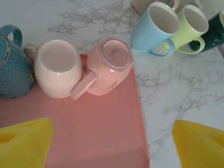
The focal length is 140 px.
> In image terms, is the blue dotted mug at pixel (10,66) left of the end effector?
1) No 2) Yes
2) Yes
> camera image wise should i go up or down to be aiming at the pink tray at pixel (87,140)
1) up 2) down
2) down
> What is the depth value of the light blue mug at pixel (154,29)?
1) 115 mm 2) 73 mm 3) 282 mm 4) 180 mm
3) 282 mm
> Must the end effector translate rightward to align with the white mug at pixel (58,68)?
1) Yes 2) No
2) No
